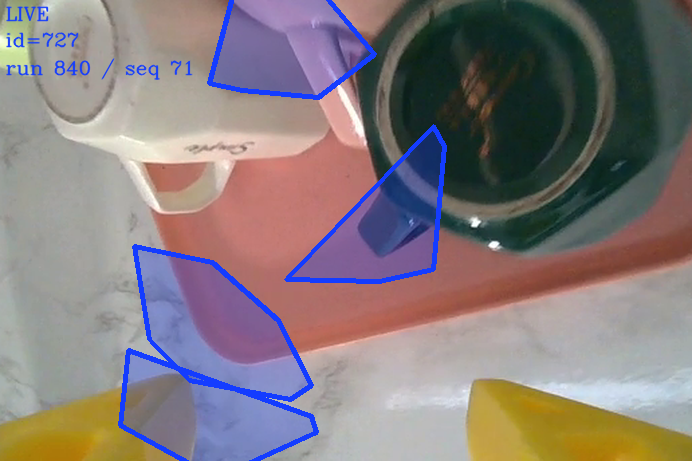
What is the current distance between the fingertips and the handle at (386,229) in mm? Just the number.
86

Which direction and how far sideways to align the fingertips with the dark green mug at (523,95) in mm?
right: 37

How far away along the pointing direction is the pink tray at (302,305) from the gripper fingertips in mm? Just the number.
157

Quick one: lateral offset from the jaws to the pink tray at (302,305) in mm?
left: 16

